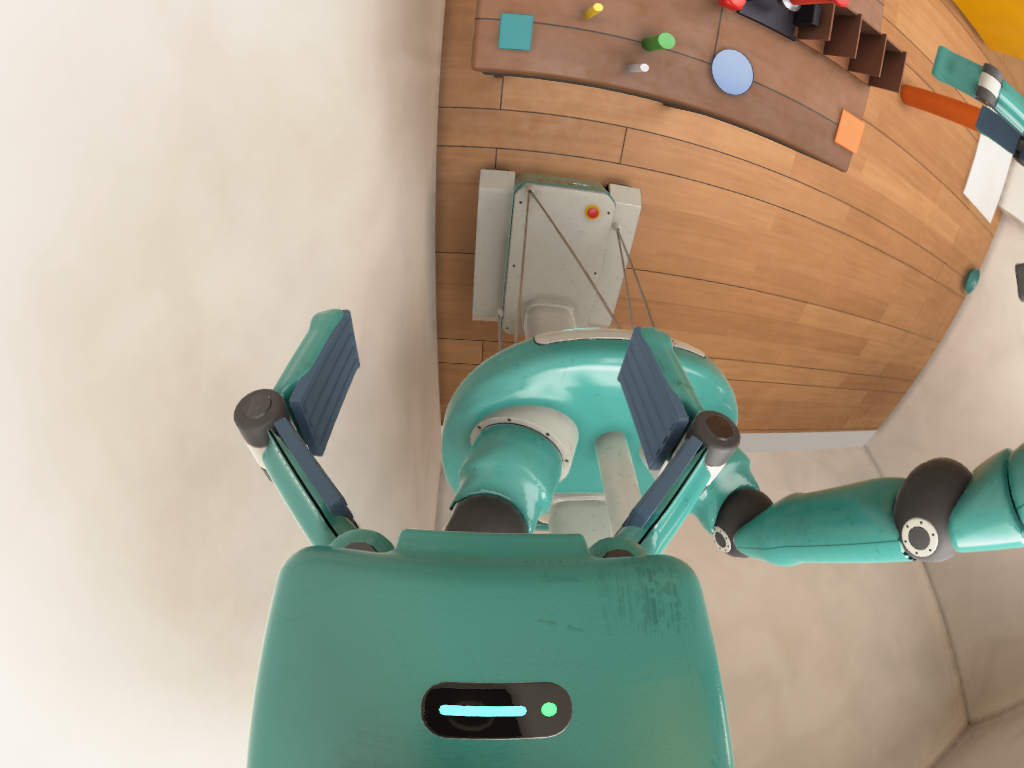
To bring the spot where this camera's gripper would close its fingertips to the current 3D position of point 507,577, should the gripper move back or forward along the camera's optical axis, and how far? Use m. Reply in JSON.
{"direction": "back", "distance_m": 0.083}

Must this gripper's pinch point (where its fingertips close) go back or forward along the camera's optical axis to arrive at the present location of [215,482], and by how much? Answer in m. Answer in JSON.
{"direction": "forward", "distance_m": 0.084}

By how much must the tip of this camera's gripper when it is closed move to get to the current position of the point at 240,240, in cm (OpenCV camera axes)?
(-19.7, -9.3, 9.8)

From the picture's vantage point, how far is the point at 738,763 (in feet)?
3.02

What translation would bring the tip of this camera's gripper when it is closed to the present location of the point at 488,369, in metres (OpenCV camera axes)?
(-0.026, -0.006, 0.425)

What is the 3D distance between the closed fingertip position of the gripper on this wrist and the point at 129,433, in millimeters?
200

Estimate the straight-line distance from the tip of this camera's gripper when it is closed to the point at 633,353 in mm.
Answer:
49

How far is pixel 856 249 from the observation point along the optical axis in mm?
1270

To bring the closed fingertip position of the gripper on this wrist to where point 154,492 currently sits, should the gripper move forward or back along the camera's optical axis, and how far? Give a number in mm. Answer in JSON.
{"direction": "forward", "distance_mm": 19}

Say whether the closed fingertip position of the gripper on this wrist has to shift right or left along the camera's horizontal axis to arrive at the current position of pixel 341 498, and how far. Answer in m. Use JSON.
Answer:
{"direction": "left", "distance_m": 0.029}

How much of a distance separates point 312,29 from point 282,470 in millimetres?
416

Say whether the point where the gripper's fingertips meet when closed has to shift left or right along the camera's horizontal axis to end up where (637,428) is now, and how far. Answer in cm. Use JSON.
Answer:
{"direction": "right", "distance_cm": 4.8}

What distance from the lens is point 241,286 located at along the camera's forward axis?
0.24m

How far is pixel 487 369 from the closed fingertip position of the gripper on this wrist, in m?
0.43

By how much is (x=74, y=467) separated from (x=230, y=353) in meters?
0.16

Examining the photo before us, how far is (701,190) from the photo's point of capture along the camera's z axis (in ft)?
3.87

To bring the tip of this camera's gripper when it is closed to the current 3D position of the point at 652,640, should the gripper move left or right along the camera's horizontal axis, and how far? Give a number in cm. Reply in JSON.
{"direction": "right", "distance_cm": 2.7}

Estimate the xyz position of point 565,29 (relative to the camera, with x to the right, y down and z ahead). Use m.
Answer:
(0.062, -0.413, 0.325)

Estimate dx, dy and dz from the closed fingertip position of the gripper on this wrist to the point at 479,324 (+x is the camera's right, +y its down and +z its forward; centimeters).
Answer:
(-12.4, -22.5, 143.5)

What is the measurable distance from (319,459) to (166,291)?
30.1cm
